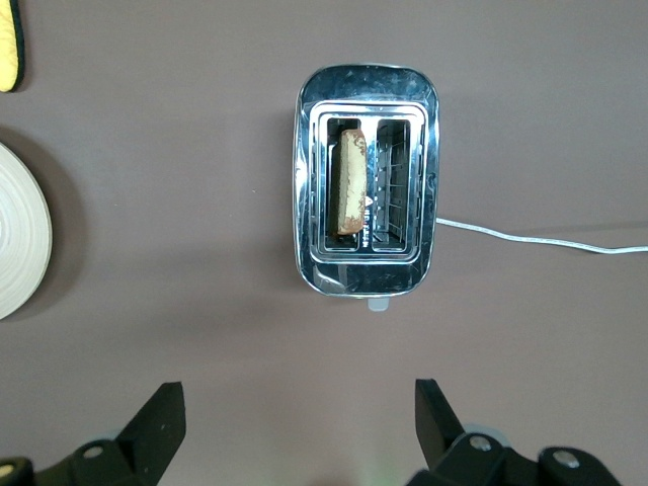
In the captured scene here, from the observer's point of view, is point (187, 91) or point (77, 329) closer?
point (187, 91)

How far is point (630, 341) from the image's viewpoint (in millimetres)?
636

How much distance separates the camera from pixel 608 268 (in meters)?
0.615

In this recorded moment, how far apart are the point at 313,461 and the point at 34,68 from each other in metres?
0.741

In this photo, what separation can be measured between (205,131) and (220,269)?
0.208 meters

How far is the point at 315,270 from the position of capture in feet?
1.408

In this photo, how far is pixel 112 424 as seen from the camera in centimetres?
64.3

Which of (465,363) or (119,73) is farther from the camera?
(465,363)

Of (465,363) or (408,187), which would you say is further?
(465,363)

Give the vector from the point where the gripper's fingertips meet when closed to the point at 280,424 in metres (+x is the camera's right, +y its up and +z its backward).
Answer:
(-0.065, -0.240, -0.485)

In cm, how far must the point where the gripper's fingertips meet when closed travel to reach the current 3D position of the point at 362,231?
27.8

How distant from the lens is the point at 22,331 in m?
0.615

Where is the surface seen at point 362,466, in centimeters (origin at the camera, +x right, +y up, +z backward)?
(6.2, -37.9, -66.5)

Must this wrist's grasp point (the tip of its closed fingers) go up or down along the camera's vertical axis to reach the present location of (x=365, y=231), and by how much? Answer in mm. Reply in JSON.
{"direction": "up", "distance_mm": 74}

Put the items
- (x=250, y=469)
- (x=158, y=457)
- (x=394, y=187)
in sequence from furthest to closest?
(x=250, y=469) > (x=394, y=187) > (x=158, y=457)

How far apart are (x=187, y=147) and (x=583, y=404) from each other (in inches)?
30.05

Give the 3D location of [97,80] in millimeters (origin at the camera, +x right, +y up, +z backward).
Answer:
(-329, 236, -557)

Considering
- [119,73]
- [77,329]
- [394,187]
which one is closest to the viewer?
[394,187]

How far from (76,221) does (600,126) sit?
2.633 ft

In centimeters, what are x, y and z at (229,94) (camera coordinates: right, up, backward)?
(-14.0, 21.7, -56.4)

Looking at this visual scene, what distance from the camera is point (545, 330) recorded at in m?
0.630

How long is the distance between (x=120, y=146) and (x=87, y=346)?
1.056 feet

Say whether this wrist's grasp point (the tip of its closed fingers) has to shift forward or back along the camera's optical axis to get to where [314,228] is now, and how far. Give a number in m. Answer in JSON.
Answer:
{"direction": "forward", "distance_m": 0.262}

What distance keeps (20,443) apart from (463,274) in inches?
30.46

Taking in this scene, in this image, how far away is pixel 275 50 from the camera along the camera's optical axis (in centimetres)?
55.6

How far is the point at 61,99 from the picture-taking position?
1.840 feet

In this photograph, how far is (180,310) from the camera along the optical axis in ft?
2.017
